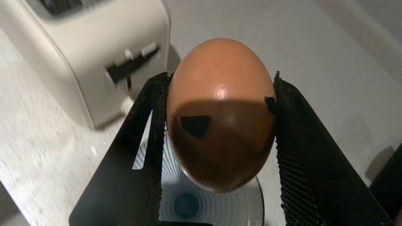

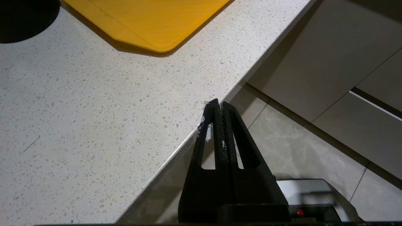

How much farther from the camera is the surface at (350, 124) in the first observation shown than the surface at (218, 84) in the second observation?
185 millimeters.
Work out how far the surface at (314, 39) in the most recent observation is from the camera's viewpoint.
Approx. 701 millimeters.
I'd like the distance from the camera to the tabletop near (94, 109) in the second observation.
Approx. 278 millimeters.
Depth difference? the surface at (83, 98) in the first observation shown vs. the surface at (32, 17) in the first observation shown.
Approx. 40 millimeters.
